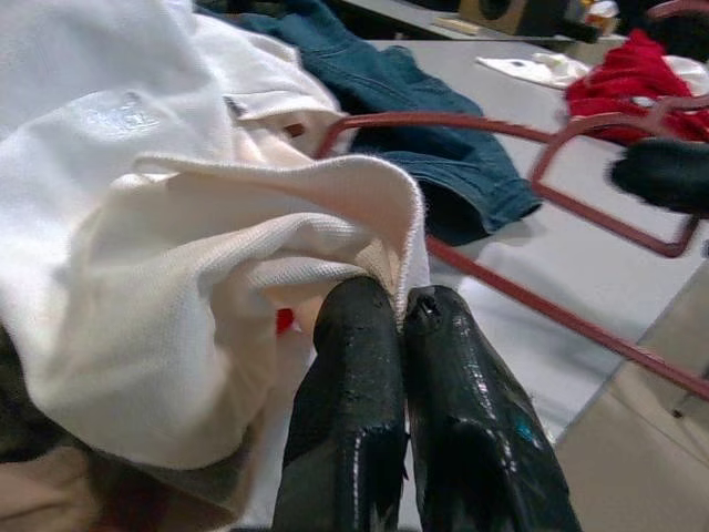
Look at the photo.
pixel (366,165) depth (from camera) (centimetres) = 9.2
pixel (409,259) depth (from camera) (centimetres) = 8.9
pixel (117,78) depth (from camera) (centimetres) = 17.8
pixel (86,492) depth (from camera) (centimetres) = 14.2
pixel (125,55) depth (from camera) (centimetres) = 17.7
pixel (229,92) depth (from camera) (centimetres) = 22.3
